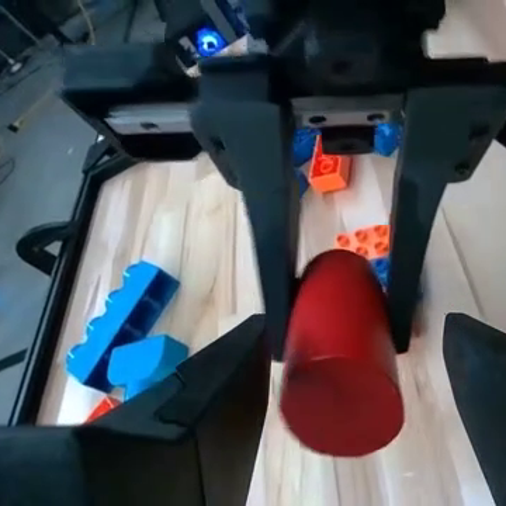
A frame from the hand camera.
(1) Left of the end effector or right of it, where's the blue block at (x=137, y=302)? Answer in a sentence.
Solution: With the gripper as reference, the blue block at (x=137, y=302) sits to the left.
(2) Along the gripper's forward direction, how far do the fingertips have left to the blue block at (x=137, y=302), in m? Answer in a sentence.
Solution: Looking down the gripper's axis, the fingertips are behind the blue block at (x=137, y=302) by 0.301 m.
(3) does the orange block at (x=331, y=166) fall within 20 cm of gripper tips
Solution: No
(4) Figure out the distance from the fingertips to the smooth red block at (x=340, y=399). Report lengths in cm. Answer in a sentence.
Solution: Measured at the fingertips, my distance to the smooth red block at (x=340, y=399) is 1.5 cm.
